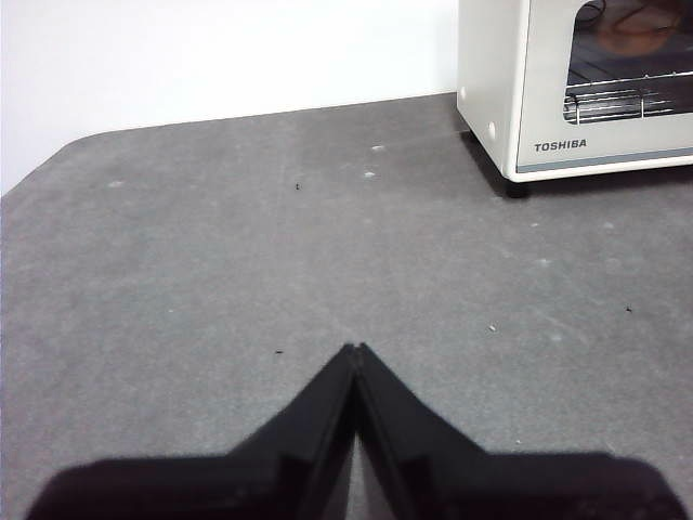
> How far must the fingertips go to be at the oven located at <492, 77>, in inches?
Around 14.6 in, I'd say.
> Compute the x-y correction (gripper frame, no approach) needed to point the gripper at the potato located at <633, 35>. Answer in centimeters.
The gripper should go 19.6 cm to the right and 9.8 cm up.
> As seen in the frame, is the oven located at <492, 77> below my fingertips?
No.
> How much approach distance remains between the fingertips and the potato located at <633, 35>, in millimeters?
About 277 mm.
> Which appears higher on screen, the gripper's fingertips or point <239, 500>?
The gripper's fingertips are higher in the shot.
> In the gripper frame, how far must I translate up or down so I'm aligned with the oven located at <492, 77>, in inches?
In the tool frame, the vertical correction needed to align with the oven located at <492, 77> is 2.8 in up.
